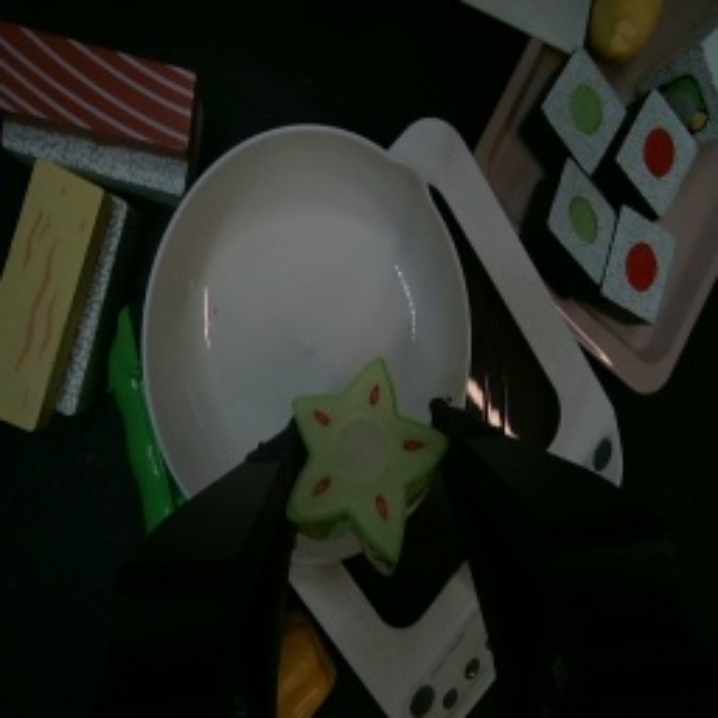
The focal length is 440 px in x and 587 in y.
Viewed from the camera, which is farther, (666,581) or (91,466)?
(91,466)

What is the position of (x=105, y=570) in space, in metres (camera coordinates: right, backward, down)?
(-0.113, -0.192, 0.069)

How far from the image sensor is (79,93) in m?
0.165

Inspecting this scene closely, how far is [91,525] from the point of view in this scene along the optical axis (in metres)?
0.191

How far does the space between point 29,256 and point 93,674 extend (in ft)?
0.447

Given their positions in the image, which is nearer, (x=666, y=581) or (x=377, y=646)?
(x=666, y=581)

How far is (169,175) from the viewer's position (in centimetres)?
18.1

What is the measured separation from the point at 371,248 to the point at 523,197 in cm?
9.4

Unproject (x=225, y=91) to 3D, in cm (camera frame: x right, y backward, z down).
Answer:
(-6.1, -19.9, -9.3)

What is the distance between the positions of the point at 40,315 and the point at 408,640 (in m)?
0.180

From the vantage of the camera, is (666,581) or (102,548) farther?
(102,548)

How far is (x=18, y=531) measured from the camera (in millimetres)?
185

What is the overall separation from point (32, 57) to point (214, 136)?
6.7 centimetres

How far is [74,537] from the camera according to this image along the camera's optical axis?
19.0cm

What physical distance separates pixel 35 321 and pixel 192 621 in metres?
0.140

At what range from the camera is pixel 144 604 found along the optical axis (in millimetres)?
69

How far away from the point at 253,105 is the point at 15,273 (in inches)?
4.30

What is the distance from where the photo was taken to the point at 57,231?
16.3 cm

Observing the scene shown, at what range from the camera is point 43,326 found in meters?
0.163

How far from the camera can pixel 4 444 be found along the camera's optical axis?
7.26 inches

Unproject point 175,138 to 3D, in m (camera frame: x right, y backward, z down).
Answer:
(-0.073, -0.172, -0.066)
